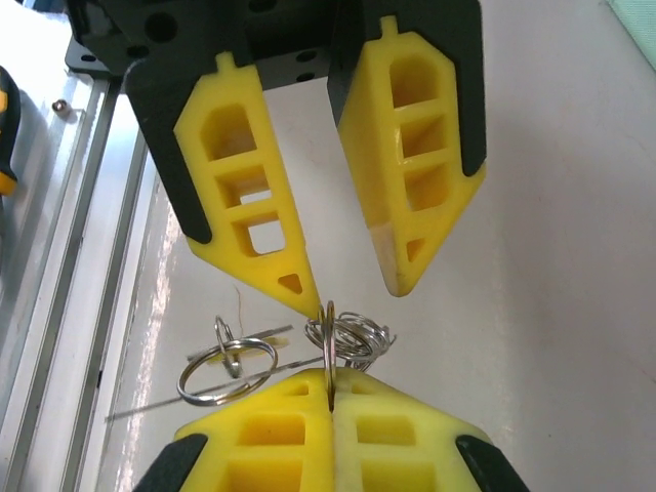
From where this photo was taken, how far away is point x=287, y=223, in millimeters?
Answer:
about 93 millimeters
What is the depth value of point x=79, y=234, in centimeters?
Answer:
about 26.4 centimeters
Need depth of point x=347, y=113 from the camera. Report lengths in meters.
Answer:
about 0.118 meters
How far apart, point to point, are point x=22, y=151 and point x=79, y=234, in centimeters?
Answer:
about 7.5 centimeters
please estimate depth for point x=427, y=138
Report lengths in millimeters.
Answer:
about 99 millimeters
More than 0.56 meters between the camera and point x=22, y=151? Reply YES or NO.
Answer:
NO
